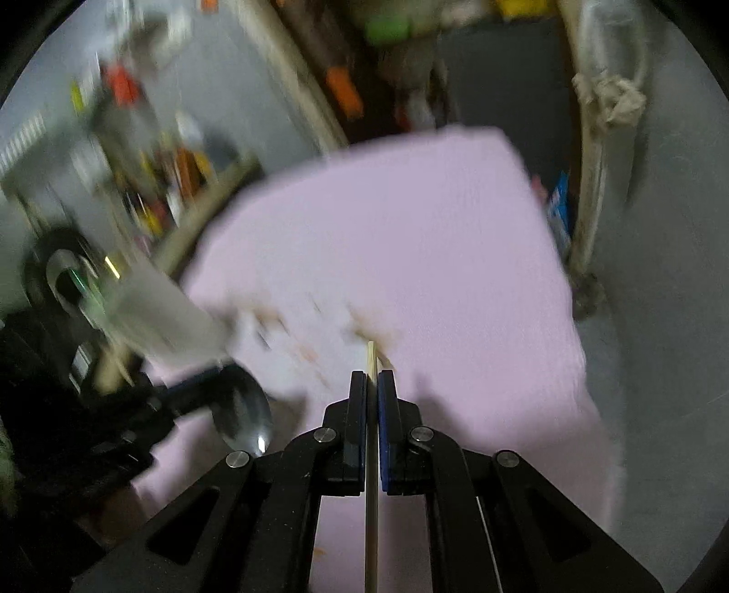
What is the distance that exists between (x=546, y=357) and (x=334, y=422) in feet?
0.439

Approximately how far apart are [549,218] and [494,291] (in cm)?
95.8

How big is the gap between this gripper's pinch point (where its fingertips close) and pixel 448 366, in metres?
0.065

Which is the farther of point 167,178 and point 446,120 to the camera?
point 446,120

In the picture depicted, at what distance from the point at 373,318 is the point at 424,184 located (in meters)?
0.167

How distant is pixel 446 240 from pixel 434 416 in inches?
5.67

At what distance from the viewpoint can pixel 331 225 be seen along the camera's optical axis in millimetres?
300

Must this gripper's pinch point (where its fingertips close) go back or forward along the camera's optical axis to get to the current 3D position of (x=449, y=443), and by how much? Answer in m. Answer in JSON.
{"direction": "back", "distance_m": 0.055}

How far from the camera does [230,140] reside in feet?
2.121

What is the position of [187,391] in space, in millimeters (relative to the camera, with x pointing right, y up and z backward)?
(-105, -49, -135)

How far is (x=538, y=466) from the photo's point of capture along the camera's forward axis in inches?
4.43

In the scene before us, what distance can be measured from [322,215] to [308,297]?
11.7cm

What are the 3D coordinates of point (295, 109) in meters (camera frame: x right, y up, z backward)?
(-0.182, 0.506, -0.566)

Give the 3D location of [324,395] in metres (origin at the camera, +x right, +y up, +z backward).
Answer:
(-0.029, -0.062, -0.190)

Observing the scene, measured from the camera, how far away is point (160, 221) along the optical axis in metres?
0.703

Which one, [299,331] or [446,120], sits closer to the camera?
[299,331]

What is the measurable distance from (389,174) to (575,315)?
88.0 centimetres

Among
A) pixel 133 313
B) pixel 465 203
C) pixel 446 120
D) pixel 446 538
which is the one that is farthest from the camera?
pixel 446 120

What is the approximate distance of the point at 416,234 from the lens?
244mm

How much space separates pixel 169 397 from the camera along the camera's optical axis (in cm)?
12.8

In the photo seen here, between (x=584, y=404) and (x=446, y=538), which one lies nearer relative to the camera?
(x=446, y=538)

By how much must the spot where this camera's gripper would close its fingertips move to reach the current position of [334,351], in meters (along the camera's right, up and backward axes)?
(-0.025, 0.004, -0.080)

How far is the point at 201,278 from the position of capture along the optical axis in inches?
14.68

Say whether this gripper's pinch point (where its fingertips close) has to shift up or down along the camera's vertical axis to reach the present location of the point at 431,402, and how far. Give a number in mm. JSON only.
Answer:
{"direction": "down", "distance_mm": 21}

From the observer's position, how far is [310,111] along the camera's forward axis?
22.59 inches

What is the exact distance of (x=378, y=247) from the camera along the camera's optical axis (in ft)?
0.832

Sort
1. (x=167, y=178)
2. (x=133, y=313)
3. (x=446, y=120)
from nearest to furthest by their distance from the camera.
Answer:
(x=133, y=313) → (x=167, y=178) → (x=446, y=120)
